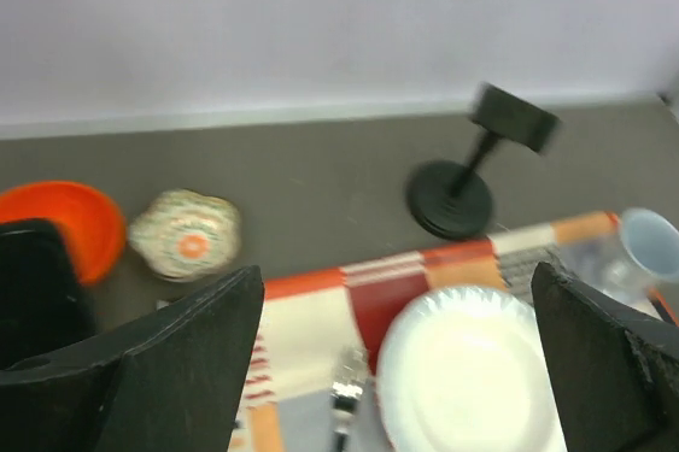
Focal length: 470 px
When the phone and the small patterned dish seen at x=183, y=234 are compared by distance to the fingertips, the closer is the phone.
The gap between the jaw tips and the orange bowl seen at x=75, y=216 is about 39.8 cm.
